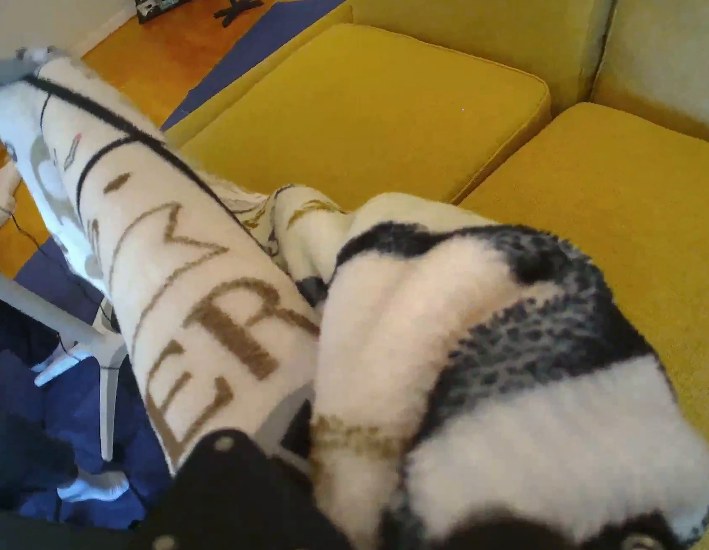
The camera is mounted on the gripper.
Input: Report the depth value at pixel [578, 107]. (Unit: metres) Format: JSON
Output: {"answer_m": 0.550}
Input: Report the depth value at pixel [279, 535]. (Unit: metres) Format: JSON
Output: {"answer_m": 0.062}
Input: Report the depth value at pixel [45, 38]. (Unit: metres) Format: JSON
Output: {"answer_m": 3.699}
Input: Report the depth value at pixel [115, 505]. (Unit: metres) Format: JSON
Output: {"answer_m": 1.236}
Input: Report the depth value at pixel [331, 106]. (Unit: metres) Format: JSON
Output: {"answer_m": 0.710}
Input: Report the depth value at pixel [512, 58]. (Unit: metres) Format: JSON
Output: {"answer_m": 0.659}
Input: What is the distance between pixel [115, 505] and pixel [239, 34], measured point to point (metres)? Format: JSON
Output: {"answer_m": 2.952}
